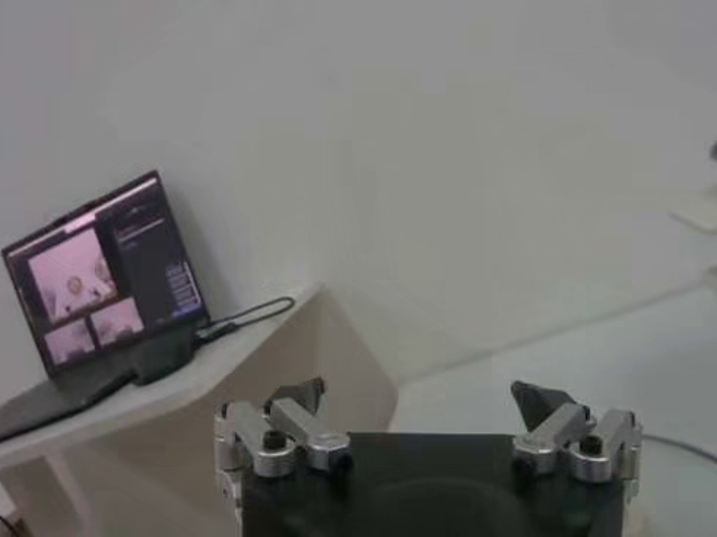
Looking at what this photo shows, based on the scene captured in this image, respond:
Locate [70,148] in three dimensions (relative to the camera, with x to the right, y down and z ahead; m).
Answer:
(-0.487, -0.205, 0.858)

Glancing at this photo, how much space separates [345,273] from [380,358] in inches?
5.86

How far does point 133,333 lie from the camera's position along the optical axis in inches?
33.66

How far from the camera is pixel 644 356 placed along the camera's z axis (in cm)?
52.4

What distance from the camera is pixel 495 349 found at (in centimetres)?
71.3

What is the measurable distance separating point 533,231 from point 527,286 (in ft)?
0.27

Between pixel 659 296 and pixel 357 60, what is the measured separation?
0.54 meters

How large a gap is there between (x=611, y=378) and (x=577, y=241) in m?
0.21

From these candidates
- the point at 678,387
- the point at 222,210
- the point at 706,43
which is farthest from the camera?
the point at 222,210

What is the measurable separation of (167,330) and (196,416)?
0.18 metres

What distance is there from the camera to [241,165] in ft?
2.53

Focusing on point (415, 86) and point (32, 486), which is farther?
point (32, 486)

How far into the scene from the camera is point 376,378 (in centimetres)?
78.9

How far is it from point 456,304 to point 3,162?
32.78 inches

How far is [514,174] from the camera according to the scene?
2.130 feet

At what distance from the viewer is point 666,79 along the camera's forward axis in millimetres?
565

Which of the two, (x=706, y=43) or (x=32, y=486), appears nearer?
(x=706, y=43)

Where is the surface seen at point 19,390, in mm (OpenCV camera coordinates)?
(-678, 245, 1020)

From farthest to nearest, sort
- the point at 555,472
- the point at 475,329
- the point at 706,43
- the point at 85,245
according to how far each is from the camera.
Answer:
1. the point at 85,245
2. the point at 475,329
3. the point at 706,43
4. the point at 555,472

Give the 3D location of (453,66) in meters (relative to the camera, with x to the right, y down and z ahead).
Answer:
(0.129, -0.274, 0.641)

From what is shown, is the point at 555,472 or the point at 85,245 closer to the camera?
the point at 555,472

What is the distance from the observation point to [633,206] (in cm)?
61.1

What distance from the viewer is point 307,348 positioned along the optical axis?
81.3cm
